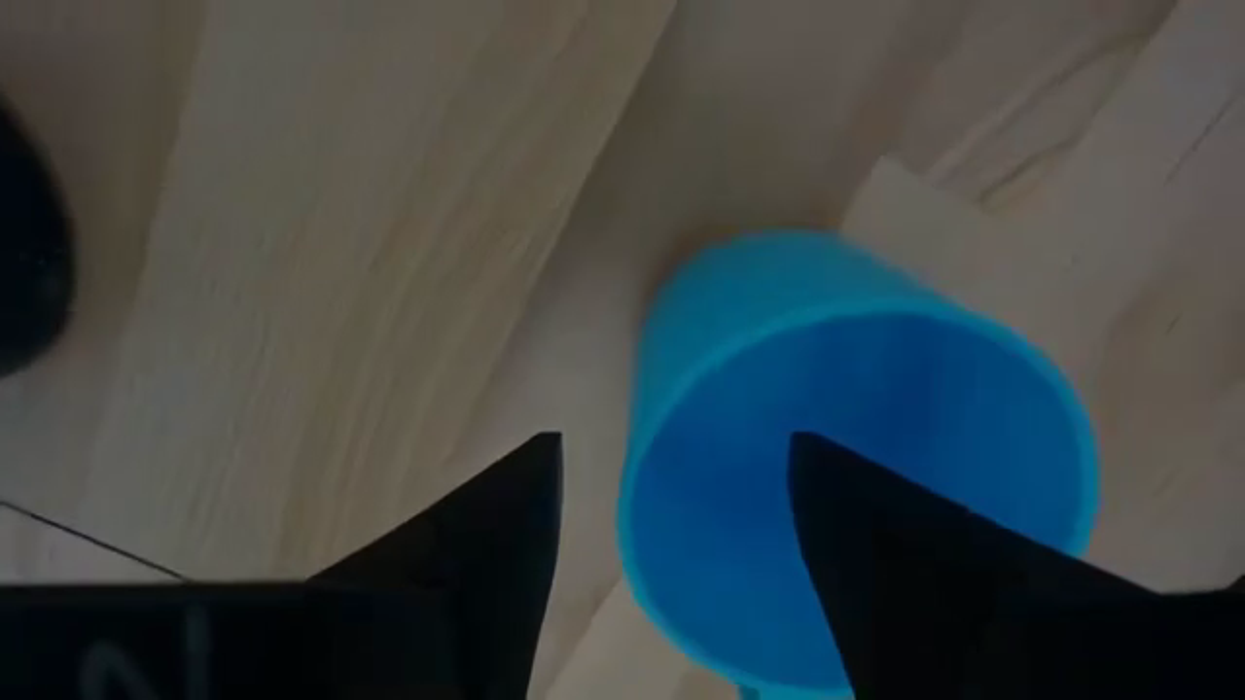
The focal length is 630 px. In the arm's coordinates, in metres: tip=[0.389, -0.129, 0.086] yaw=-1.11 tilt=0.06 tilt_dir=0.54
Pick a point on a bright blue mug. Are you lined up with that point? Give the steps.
Bright blue mug: pixel (759, 314)
Where the gripper would land: (668, 367)
Gap right in the image ≈ 0.014 m
Gap up in the image ≈ 0.024 m
Image right, in the arm's axes = (cos(yaw), sin(yaw)) = (cos(-1.11), sin(-1.11)) = (0.445, -0.896)
Image up, in the arm's axes = (-sin(yaw), cos(yaw)) = (0.896, 0.445)
Move = gap right × image right + gap up × image up = 0.014 × (0.445, -0.896) + 0.024 × (0.896, 0.445) = (0.028, -0.002) m
Goal = tip + move = (0.389, -0.129) + (0.028, -0.002) = (0.417, -0.131) m
Distance to move = √(0.028² + (-0.002)²) = 0.028 m
Lined up (within 0.02 m)? 0.028 ≥ 0.02, so no
